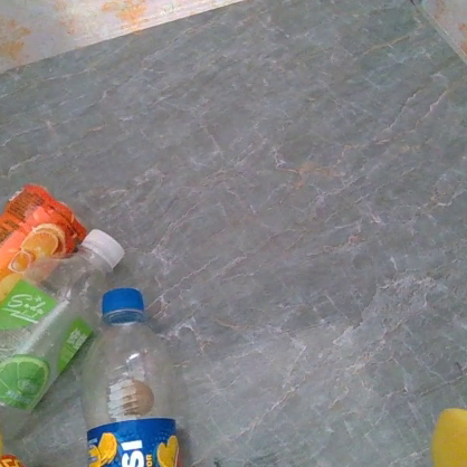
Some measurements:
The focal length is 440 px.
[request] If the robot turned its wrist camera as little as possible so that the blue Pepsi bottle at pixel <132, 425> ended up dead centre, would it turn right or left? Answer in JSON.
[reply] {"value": "left"}
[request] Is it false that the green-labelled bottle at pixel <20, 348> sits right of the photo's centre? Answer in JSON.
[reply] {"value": "yes"}
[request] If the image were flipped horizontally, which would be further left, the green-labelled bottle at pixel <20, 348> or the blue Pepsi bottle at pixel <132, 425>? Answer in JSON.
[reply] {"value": "the blue Pepsi bottle"}
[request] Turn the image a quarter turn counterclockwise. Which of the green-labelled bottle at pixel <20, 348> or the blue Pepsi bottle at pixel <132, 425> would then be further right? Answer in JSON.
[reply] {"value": "the blue Pepsi bottle"}
